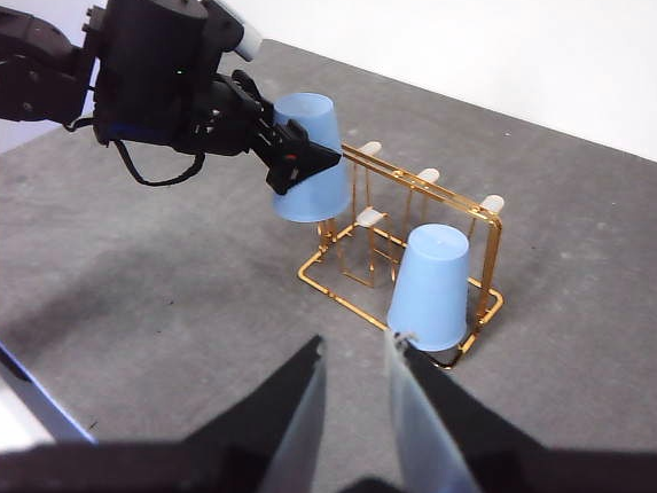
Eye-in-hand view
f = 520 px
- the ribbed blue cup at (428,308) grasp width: 7 cm
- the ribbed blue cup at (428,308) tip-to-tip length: 12 cm
